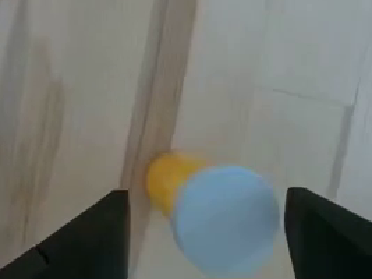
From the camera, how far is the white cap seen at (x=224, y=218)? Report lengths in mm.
105 millimeters
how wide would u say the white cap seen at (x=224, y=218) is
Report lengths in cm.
2.6 centimeters
